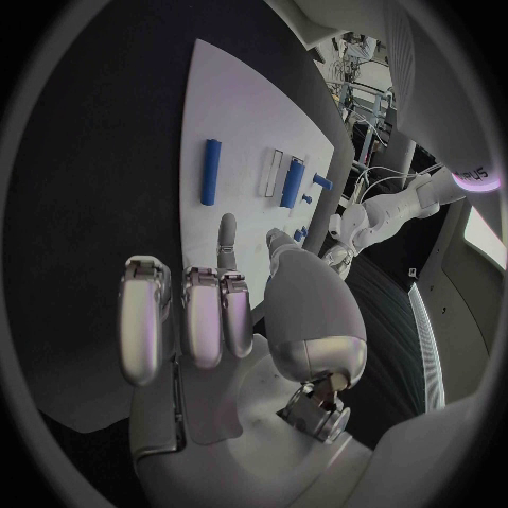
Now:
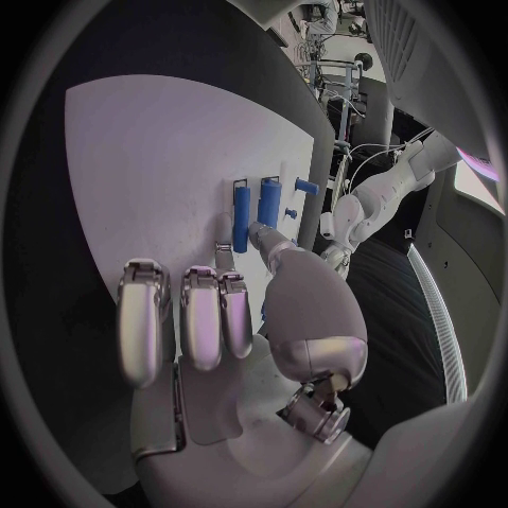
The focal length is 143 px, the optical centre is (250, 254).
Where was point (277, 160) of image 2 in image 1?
[303, 151]
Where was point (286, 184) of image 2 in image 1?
[307, 173]
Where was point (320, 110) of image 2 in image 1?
[343, 127]
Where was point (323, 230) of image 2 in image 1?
[331, 228]
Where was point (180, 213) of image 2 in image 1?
[238, 153]
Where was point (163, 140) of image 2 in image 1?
[241, 103]
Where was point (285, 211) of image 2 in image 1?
[303, 196]
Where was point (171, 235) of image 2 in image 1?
[229, 165]
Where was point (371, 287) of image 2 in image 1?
[368, 312]
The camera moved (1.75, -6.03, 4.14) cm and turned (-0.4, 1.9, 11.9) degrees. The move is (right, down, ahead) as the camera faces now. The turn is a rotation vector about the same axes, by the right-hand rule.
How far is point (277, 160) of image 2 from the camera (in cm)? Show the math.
Same point in image 1: (303, 151)
Lens distortion: too large to triangulate
Estimated depth ≈ 18.3 cm
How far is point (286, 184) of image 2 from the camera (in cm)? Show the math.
Same point in image 1: (307, 173)
Lens distortion: too large to triangulate
Estimated depth ≈ 22.1 cm
